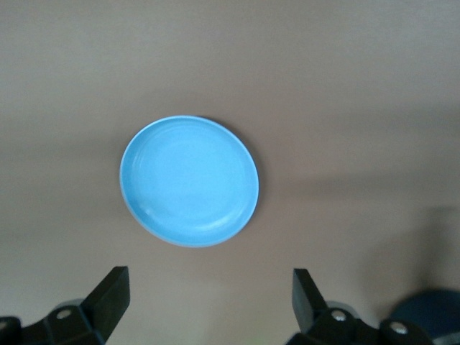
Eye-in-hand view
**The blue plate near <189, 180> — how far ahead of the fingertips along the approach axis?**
9.8 in.

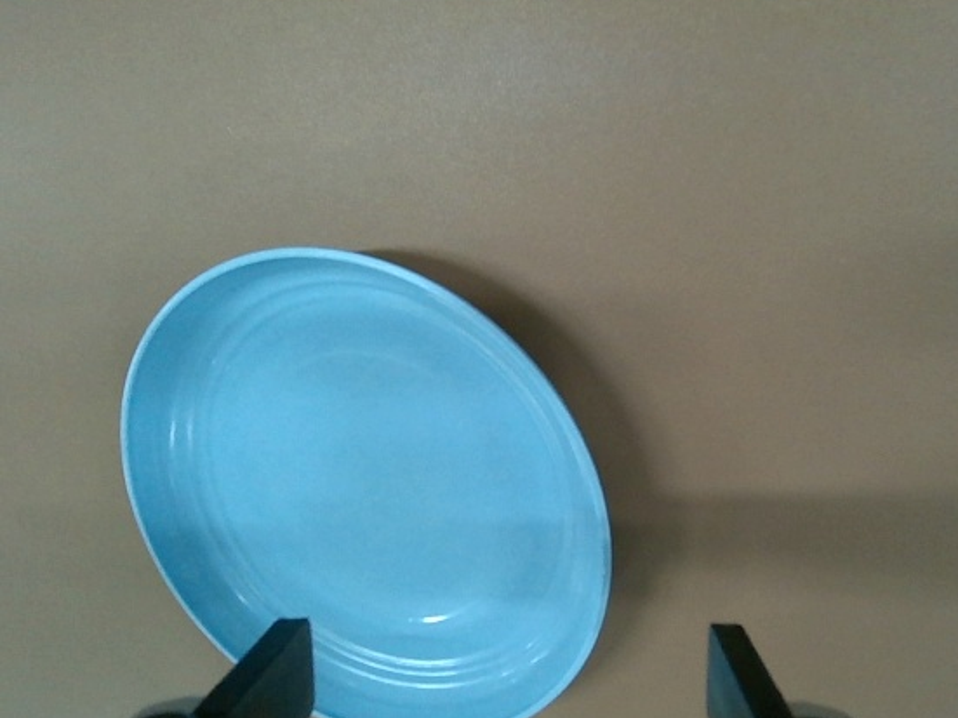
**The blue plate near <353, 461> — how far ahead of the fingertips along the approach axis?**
4.3 in.

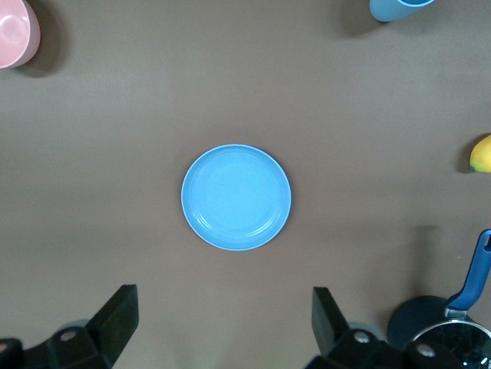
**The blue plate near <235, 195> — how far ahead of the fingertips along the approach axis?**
15.5 in.

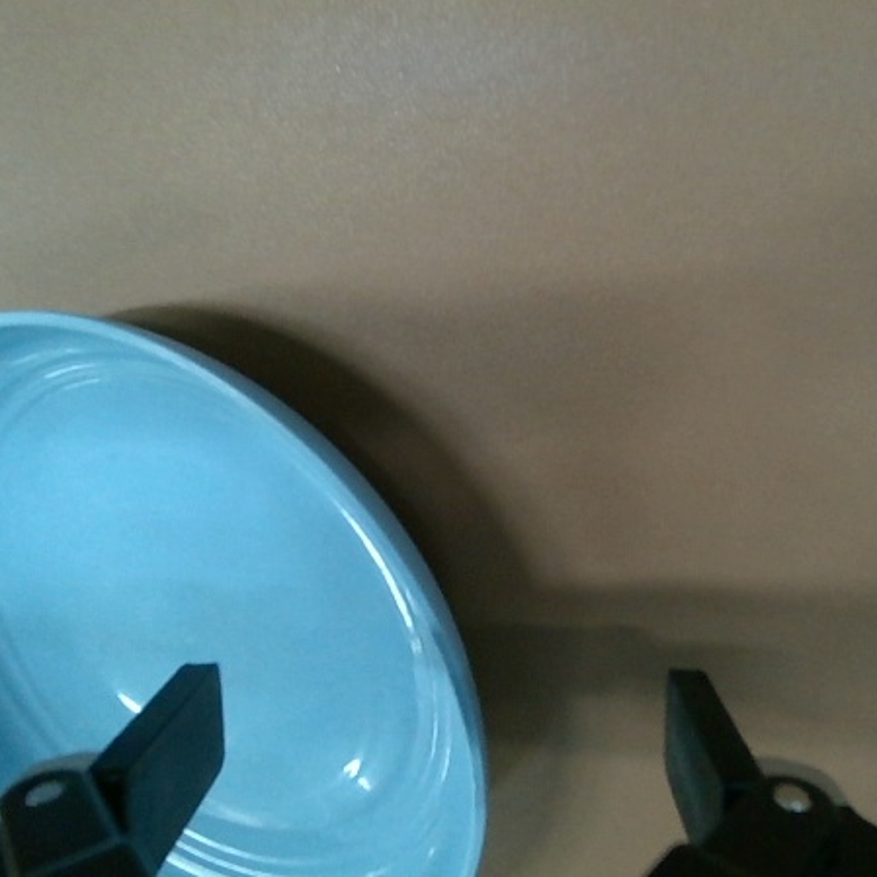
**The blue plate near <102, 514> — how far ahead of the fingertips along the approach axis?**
1.8 in.

